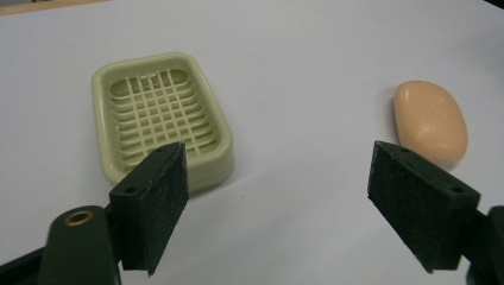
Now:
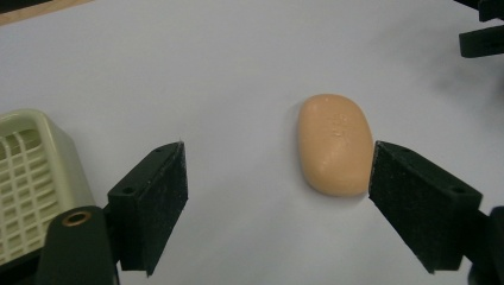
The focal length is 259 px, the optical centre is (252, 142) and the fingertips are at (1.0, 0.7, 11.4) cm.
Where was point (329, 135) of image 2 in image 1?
[427, 110]
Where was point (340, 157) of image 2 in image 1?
[438, 128]
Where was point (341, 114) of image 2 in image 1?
[437, 96]
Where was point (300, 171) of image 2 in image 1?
[396, 137]
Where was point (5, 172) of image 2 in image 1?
[161, 97]
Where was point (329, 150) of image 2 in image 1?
[429, 120]
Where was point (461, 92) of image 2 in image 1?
out of view
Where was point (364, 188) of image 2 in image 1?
[457, 157]
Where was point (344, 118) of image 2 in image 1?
[440, 99]
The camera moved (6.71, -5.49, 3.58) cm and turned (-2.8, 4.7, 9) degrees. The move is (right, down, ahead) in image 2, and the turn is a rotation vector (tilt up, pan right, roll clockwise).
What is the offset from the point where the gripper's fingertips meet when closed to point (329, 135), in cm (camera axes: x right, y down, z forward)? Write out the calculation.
Match in image 1: (427, 110)
Lens distortion: small
With the camera's turn undone = (427, 110) rotated by (2.8, -4.7, -9) degrees = (391, 75)
Parallax in x = 391 - 329 = 62 px
Pixels from centre = 391 - 252 = 139 px
Depth = (focal length * move right - pixels from centre * move ahead) / parallax = (259 * 6.71 - 139 * 3.58) / 62 = (1737.89 - 497.62) / 62 = 1240.27 / 62 = 20.0 cm
Right of the camera = (x - centre x) * depth / focal length = (329 - 252) * 20.0 / 259 = 5.9 cm
Down from the camera = (y - centre y) * depth / focal length = (135 - 142) * 20.0 / 259 = -0.5 cm
Offset = (right, down, depth) - fingertips = (5.9, -0.5, 20.0) - (1.0, 0.7, 11.4) = (4.9, -1.2, 8.6) cm
Between the fingers? no
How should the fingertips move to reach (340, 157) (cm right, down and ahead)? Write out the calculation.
Match in image 1: (438, 128)
Lens distortion: small
With the camera's turn undone = (438, 128) rotated by (2.8, -4.7, -9) degrees = (403, 90)
Parallax in y = 90 - 157 = -67 px
Pixels from centre = 90 - 142 = -52 px
Depth = (focal length * move down - pixels from centre * move ahead) / parallax = (259 * (-5.49) - (-52) * 3.58) / (-67) = (-1421.91 - (-186.16)) / (-67) = -1235.75 / (-67) = 18.4 cm
Right of the camera = (x - centre x) * depth / focal length = (340 - 252) * 18.4 / 259 = 6.3 cm
Down from the camera = (y - centre y) * depth / focal length = (157 - 142) * 18.4 / 259 = 1.1 cm
Offset = (right, down, depth) - fingertips = (6.3, 1.1, 18.4) - (1.0, 0.7, 11.4) = (5.3, 0.4, 7.0) cm
Between the fingers? no
